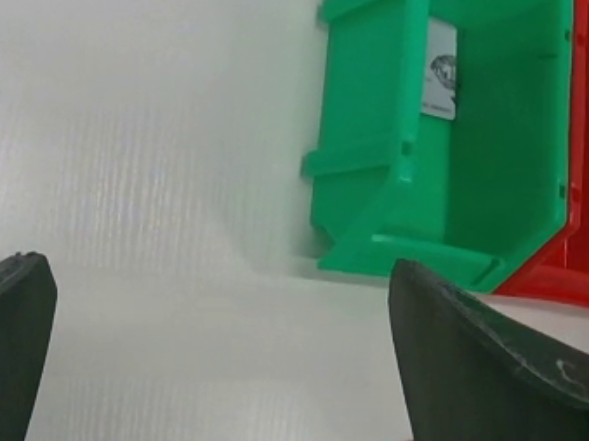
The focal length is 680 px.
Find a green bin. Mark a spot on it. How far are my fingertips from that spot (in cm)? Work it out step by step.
Where the fingertips would meet: at (217, 266), depth ~ 15.0 cm
Green bin: at (457, 193), depth ~ 41.5 cm
Ahead = object depth - fingertip depth = 41.5 - 15.0 = 26.5 cm
Right of the fingertips ~ 13.8 cm
Down from the fingertips ~ -1.6 cm
Straight-line distance = sqrt(ahead**2 + right**2 + down**2) = sqrt(26.5**2 + 13.8**2 + (-1.6)**2) = 29.9 cm
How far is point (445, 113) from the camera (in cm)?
42.2
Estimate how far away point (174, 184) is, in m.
0.333
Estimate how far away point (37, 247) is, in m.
0.298
